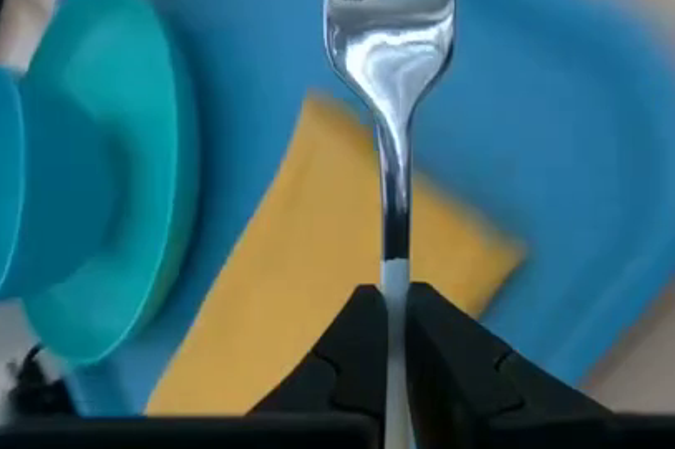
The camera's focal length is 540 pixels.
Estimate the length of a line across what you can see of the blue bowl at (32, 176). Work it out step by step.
Real span ≈ 12.3 cm
Edge pixels: (31, 83), (31, 294)
Span in the image = 294 - 83 = 211 px
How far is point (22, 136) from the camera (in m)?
0.286
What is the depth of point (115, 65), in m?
0.372
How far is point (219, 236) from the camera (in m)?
0.309
